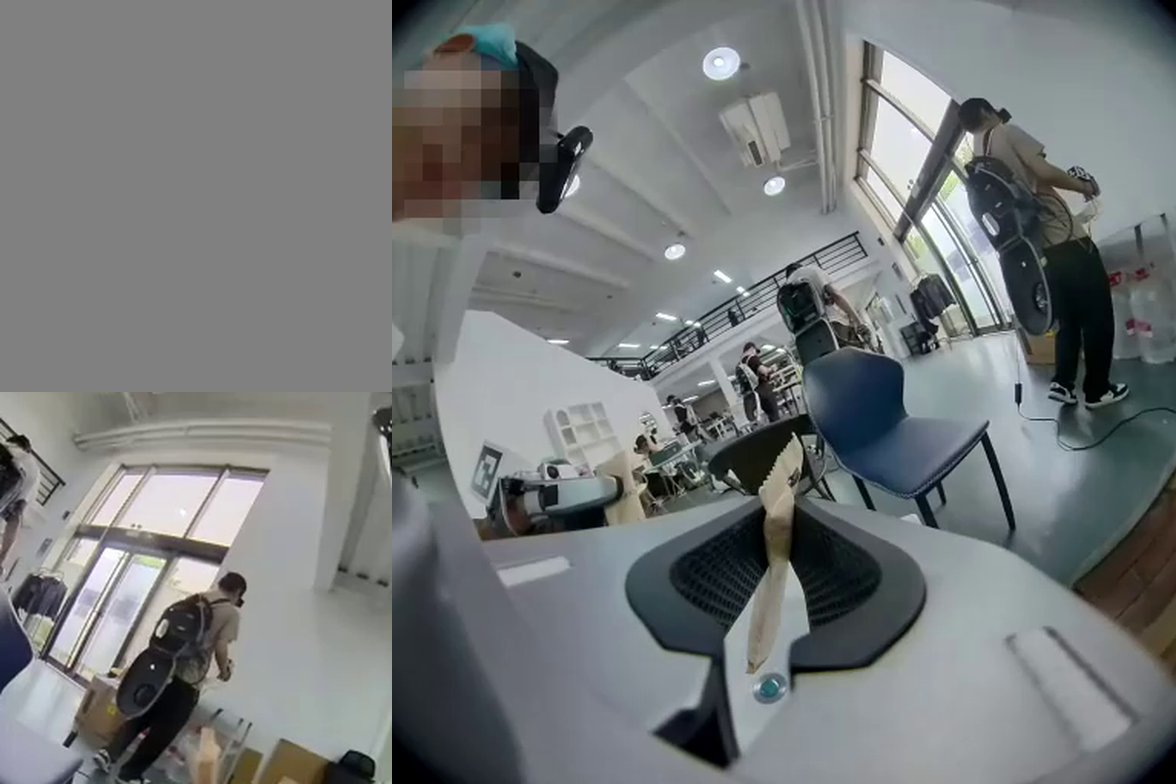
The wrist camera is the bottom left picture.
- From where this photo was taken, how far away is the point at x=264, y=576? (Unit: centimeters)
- About 312.0cm from the camera.
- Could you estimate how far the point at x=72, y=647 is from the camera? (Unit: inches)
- Around 147.0in.
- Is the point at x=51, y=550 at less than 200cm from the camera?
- no
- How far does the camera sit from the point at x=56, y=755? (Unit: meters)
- Maybe 0.607m.
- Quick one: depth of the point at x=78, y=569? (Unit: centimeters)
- Approximately 448.2cm.
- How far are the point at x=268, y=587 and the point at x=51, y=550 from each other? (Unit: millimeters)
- Looks like 3810mm.
